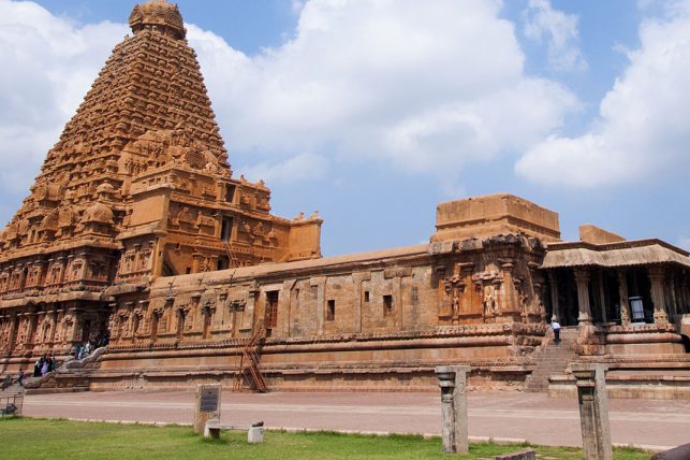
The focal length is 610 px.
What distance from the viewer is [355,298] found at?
28.7m

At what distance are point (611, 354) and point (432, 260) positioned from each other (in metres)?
8.09

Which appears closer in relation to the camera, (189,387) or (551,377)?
(551,377)

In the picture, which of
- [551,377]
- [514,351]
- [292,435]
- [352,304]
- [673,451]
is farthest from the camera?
[352,304]

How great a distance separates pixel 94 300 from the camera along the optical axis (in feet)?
142

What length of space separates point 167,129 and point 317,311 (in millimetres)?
29669

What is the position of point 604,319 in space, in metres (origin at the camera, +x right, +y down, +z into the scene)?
(10.89, 3.76, 25.23)

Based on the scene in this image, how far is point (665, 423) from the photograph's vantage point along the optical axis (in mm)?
12011

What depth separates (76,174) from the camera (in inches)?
2053

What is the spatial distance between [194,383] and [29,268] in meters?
23.9

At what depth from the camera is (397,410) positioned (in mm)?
17775

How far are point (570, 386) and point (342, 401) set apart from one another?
803 cm

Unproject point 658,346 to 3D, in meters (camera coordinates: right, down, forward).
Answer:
(12.13, 4.51, 23.18)

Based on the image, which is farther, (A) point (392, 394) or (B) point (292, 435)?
(A) point (392, 394)

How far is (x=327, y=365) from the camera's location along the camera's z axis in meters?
28.1

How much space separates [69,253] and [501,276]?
3420 cm

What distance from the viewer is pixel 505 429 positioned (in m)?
12.1

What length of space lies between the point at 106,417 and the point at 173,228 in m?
24.1

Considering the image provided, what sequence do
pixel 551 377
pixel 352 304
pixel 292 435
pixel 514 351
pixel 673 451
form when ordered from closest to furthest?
1. pixel 673 451
2. pixel 292 435
3. pixel 551 377
4. pixel 514 351
5. pixel 352 304

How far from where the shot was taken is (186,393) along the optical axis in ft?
100

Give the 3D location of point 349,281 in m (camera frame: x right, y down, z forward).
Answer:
(0.22, 2.43, 29.08)

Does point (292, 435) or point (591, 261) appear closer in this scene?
point (292, 435)

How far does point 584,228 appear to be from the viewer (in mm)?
26770
